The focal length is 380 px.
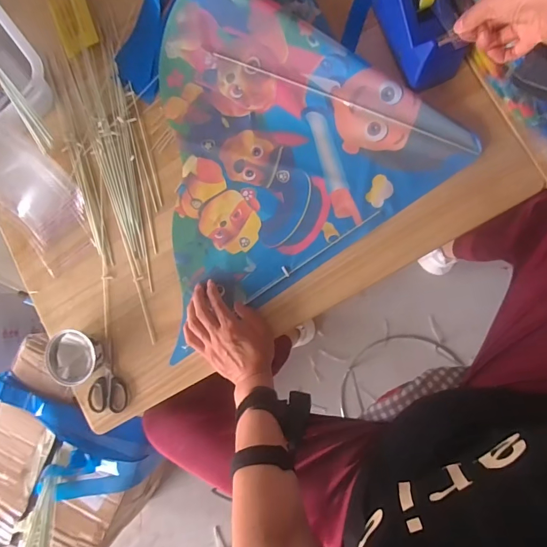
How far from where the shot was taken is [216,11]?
1.972 ft

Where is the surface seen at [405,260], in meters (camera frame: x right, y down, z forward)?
(0.200, -0.019, 0.569)

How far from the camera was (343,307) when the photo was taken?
110.5 centimetres

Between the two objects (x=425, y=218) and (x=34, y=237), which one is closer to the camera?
(x=425, y=218)

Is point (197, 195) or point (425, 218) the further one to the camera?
point (197, 195)

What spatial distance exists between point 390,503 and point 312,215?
1.313 ft

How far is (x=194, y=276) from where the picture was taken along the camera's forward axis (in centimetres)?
61.4

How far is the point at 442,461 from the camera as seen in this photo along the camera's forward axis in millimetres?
341

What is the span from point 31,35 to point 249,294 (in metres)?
0.581

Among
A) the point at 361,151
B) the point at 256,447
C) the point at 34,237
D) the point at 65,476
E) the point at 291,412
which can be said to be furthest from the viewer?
the point at 65,476

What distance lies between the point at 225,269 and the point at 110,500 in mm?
606

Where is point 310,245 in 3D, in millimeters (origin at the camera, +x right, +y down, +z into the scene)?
(58, -43, 588)

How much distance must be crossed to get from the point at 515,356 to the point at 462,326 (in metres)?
0.513

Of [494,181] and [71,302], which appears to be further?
[71,302]

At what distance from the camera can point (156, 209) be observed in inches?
24.98

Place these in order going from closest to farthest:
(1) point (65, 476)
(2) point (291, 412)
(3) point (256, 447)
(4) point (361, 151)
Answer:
(3) point (256, 447), (2) point (291, 412), (4) point (361, 151), (1) point (65, 476)

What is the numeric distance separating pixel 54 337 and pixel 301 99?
1.763 ft

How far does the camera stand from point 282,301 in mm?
584

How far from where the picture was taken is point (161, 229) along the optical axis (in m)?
0.630

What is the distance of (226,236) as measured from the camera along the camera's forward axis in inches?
24.06

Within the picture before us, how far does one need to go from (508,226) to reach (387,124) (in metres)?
0.312

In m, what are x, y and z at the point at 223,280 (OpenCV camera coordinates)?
(-0.077, 0.011, 0.603)

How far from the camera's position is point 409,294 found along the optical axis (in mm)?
1083
